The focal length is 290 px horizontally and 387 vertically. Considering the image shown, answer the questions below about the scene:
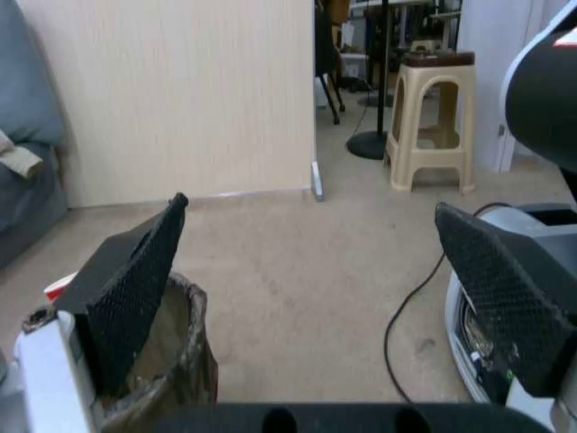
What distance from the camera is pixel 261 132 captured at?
1.38 m

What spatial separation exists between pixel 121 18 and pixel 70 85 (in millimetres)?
321

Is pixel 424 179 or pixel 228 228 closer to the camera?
pixel 228 228

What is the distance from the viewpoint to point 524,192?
1.34 metres

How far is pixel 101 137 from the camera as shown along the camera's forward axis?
52.47 inches

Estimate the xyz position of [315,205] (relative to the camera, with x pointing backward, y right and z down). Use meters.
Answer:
(-1.336, 0.115, -0.037)

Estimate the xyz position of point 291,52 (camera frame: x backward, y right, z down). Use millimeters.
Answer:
(-1286, 9, -539)

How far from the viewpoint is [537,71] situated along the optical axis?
17.01 inches

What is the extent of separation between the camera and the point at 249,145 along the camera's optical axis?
1395 mm

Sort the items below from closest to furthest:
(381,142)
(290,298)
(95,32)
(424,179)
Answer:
(290,298), (95,32), (424,179), (381,142)

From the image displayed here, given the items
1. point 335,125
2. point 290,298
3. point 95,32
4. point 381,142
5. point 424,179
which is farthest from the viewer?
point 335,125

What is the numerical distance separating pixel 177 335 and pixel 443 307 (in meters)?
0.68

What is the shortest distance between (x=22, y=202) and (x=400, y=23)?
4799 millimetres

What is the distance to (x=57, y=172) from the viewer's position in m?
1.33

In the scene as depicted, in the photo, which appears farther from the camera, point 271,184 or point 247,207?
point 271,184

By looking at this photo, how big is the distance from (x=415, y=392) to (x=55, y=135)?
1.50m

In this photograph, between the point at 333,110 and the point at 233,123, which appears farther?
the point at 333,110

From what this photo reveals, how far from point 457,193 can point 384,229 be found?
47.5 cm

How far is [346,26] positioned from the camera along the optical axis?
169.12 inches

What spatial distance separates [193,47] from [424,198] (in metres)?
1.13

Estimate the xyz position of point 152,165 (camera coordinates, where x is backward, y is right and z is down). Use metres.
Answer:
(-1.389, -0.651, -0.182)

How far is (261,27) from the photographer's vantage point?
4.091ft

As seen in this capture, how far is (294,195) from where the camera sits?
56.03 inches
